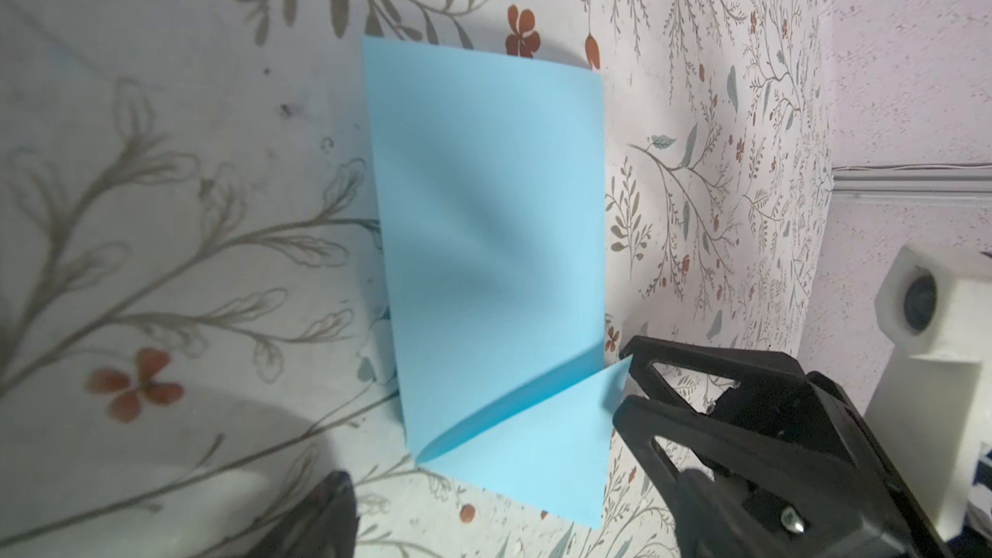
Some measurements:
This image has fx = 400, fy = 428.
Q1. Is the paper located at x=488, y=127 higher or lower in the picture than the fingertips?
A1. higher

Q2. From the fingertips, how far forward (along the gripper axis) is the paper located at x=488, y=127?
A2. 6.0 centimeters

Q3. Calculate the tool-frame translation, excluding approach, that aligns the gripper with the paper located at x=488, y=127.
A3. left by 0.8 centimeters, then up by 6.9 centimeters

